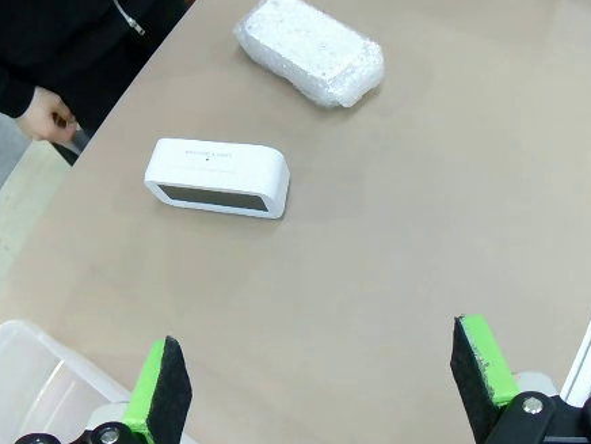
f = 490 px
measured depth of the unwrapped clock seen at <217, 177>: 17.7 inches
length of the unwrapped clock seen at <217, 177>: 5.5 inches
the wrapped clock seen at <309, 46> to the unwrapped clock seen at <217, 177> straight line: 7.0 inches
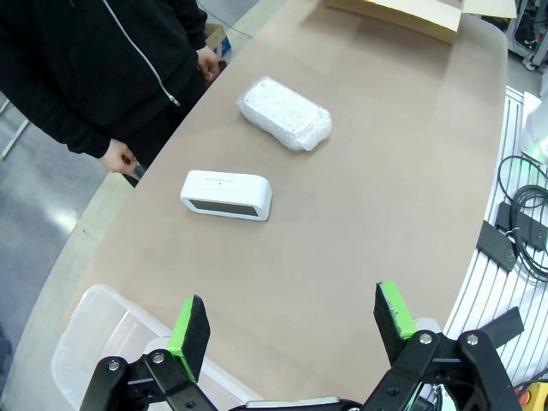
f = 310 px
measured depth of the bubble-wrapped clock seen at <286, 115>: 19.9 inches
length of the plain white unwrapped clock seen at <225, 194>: 5.5 inches
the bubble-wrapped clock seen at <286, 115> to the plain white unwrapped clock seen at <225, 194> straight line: 6.9 inches
